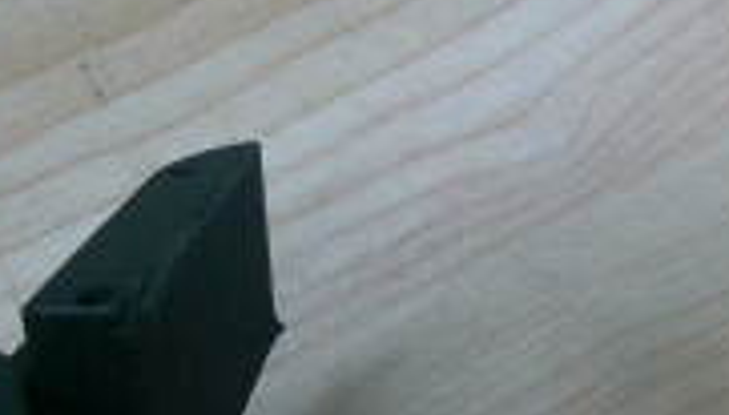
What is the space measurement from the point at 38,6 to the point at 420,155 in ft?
0.24

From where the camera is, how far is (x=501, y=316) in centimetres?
12.0

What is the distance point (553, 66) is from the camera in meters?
0.14

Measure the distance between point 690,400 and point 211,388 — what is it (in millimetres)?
64

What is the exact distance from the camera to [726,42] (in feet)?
0.46

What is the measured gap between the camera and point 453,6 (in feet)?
0.48

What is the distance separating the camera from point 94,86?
0.15 meters

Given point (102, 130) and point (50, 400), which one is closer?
point (50, 400)

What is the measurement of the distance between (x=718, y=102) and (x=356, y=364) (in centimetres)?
7.0

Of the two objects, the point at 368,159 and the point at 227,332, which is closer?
the point at 227,332

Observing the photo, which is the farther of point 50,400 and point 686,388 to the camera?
point 686,388

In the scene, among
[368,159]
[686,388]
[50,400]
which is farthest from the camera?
[368,159]

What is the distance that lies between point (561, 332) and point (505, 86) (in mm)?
42

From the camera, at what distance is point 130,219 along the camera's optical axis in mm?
86

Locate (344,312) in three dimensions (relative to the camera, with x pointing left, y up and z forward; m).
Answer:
(0.002, -0.015, 0.123)

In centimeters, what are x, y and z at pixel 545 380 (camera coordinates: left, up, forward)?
(-2.4, -2.3, 11.5)

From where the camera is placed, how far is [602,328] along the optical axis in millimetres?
118

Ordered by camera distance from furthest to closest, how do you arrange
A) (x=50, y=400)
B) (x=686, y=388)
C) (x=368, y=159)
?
(x=368, y=159) → (x=686, y=388) → (x=50, y=400)

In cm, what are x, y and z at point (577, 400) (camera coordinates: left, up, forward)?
(-2.8, -2.6, 11.4)

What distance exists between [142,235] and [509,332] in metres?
0.06

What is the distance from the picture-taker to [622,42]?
0.462ft

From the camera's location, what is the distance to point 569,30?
143mm

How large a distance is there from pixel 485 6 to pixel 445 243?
0.04 metres
